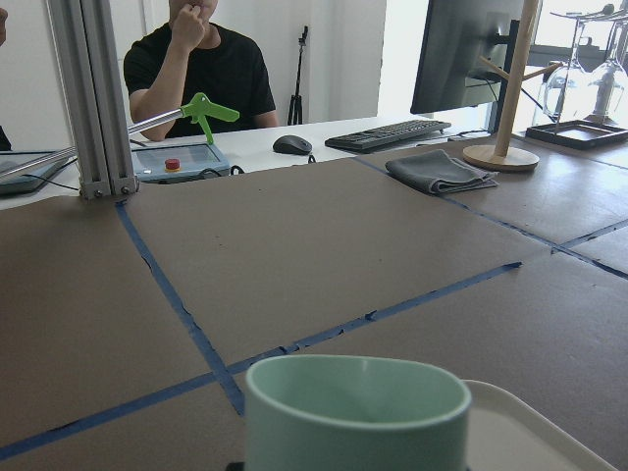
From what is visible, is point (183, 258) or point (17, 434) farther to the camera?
point (183, 258)

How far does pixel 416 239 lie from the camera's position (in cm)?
51.5

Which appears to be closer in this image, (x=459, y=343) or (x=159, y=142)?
(x=459, y=343)

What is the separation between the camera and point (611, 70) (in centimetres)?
105.9

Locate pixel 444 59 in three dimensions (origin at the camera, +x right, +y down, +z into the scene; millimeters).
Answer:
(287, -394, 1005)

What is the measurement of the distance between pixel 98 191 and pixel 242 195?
0.595 feet

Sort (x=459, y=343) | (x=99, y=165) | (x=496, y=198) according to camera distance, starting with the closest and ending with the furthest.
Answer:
(x=459, y=343)
(x=99, y=165)
(x=496, y=198)

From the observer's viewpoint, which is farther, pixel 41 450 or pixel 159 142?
pixel 159 142

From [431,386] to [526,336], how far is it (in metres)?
0.244

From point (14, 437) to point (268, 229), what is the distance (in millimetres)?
321

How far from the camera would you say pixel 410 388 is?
0.159m

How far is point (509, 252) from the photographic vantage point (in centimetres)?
49.3

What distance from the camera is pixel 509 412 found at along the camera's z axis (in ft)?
0.918

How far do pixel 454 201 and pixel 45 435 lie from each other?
53.1 cm

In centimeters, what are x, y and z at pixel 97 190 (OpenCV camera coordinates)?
(-27.4, -6.0, 57.6)

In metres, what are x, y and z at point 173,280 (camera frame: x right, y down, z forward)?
(-0.131, 0.039, 0.423)

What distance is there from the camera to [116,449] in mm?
256

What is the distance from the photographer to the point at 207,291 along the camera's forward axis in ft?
1.336

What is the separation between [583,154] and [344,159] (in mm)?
474

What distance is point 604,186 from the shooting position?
0.703 m

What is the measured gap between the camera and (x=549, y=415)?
0.944ft

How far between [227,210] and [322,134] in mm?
889

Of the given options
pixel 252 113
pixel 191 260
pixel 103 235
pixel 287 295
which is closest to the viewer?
pixel 287 295
